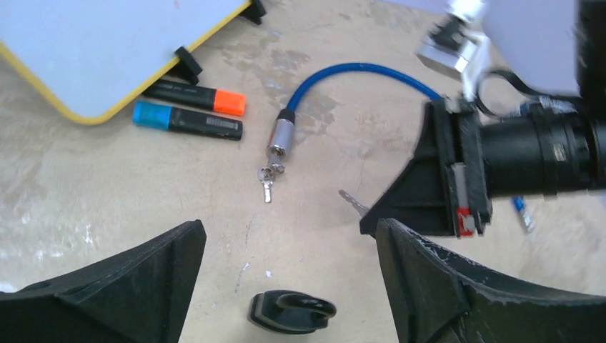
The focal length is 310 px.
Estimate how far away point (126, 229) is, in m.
0.255
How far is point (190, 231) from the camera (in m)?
0.128
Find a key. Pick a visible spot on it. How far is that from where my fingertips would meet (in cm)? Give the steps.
Where the fingertips would meet: pixel (291, 226), depth ≈ 14.8 cm
Key: pixel (266, 174), depth ≈ 32.6 cm
Forward = object depth - fingertip depth = 32.6 - 14.8 = 17.8 cm
Right of the fingertips ≈ -3.6 cm
Down from the fingertips ≈ -2.5 cm
Straight-line distance = √(forward² + right² + down²) = √(17.8² + (-3.6)² + (-2.5)²) = 18.3 cm
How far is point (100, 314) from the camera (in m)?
0.073
